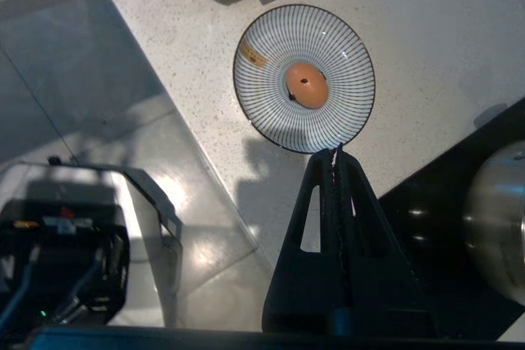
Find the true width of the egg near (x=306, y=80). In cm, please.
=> ~5.8 centimetres
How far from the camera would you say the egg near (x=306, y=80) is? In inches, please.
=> ~14.0 inches
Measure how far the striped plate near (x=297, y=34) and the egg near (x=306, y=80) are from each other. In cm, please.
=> ~7.9 centimetres
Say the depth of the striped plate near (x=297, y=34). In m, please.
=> ~0.393 metres
